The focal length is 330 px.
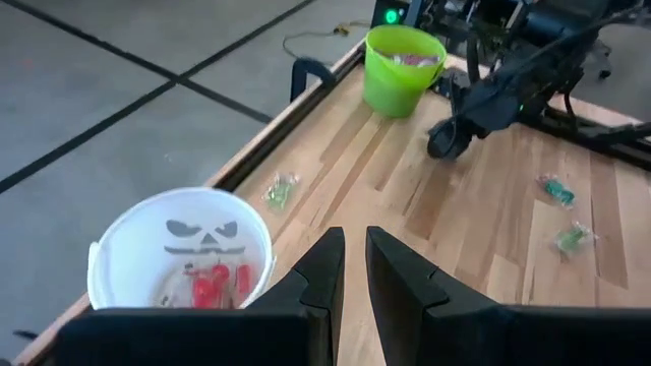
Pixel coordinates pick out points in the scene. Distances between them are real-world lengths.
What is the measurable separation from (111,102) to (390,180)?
6.438ft

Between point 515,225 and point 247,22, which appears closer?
point 515,225

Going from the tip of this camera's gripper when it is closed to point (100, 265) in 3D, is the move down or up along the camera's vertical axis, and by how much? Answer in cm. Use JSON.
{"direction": "down", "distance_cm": 4.8}

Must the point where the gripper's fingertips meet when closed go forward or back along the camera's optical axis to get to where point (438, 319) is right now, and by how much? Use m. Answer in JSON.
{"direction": "back", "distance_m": 0.055}

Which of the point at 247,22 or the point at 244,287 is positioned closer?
the point at 244,287

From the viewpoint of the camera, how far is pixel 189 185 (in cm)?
154.5

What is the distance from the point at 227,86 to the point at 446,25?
1.662m

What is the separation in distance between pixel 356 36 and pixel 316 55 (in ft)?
1.711

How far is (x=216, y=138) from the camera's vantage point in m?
1.767

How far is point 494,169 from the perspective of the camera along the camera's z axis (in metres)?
0.570

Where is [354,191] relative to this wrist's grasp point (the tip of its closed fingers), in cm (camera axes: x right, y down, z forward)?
(3.1, -1.0, 39.3)

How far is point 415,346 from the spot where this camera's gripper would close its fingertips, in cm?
4.8

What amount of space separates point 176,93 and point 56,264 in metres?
1.154

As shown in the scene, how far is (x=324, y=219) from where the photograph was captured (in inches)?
18.26

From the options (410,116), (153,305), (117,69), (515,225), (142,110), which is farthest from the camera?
(117,69)

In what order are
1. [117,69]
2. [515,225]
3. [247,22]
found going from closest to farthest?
[515,225]
[117,69]
[247,22]

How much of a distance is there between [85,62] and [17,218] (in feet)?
4.045

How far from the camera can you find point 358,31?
2846 mm

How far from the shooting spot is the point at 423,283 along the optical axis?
67mm

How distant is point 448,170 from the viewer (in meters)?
0.555

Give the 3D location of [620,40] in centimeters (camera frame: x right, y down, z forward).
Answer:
(294.2, -146.2, 327.4)

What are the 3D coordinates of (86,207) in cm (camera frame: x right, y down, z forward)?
(-103.9, 9.5, 140.8)

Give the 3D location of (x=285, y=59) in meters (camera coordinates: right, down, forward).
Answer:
(-0.309, -0.923, 2.401)

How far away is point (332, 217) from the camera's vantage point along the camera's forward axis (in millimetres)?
466

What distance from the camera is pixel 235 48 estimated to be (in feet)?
7.934

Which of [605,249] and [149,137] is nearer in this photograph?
[605,249]

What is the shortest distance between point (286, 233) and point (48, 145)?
1791 millimetres
